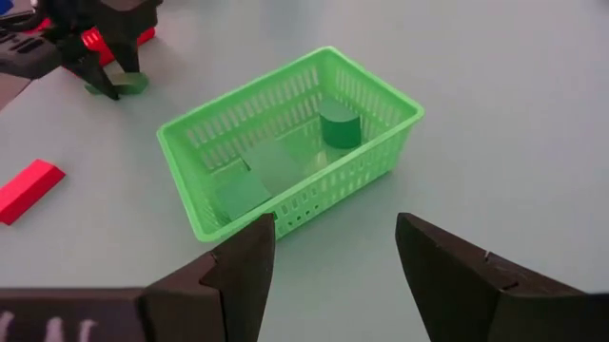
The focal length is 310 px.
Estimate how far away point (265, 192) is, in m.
0.192
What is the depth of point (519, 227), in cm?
19.0
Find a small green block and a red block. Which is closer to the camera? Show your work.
Small green block: at (244, 194), depth ≈ 19.8 cm
Red block: at (29, 186), depth ≈ 26.9 cm
Depths: 19.8 < 26.9
Closer: small green block
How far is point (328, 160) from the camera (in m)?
0.241
